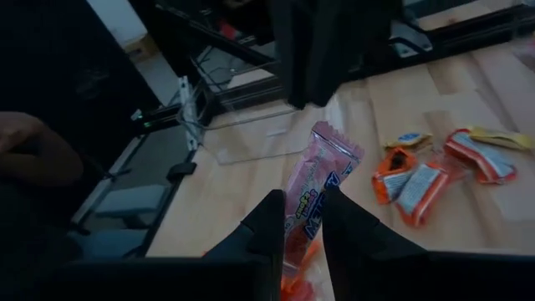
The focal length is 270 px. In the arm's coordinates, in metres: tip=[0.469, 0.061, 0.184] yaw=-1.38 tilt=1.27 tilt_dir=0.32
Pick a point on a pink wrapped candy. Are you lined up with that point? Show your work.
Pink wrapped candy: at (313, 181)
Going straight down, the gripper lands at: (295, 198)
Gap right in the image ≈ 0.009 m
Gap up in the image ≈ 0.004 m
Image right, in the arm's axes = (cos(yaw), sin(yaw)) = (cos(-1.38), sin(-1.38)) = (0.190, -0.982)
Image up, in the arm's axes = (-sin(yaw), cos(yaw)) = (0.982, 0.190)
Move = gap right × image right + gap up × image up = 0.009 × (0.190, -0.982) + 0.004 × (0.982, 0.190) = (0.006, -0.008) m
Target = tip + move = (0.469, 0.061) + (0.006, -0.008) = (0.475, 0.053) m
Length of the move = √(0.006² + (-0.008)²) = 0.010 m
Lined up (within 0.02 m)? 0.010 < 0.02, so yes
